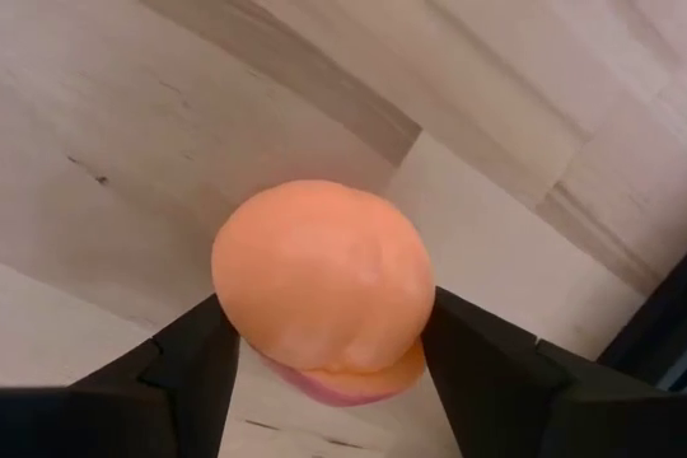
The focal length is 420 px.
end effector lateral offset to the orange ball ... 0.2 in left
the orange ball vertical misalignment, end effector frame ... 0.9 in up
